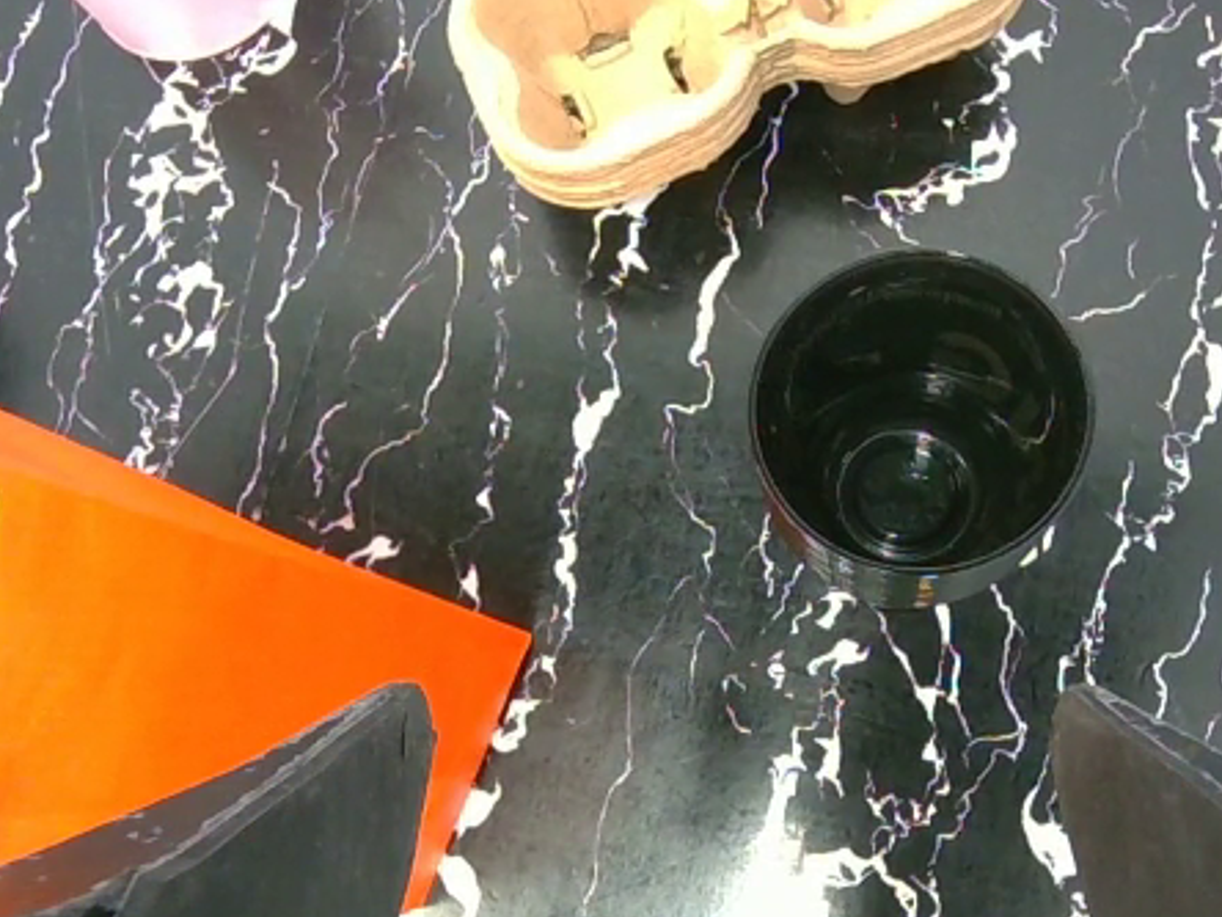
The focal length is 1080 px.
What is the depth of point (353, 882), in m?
0.120
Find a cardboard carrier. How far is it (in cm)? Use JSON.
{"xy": [741, 20], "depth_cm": 38.7}
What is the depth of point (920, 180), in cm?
43.8
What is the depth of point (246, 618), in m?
0.231
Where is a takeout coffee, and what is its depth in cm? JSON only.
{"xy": [920, 428], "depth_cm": 36.2}
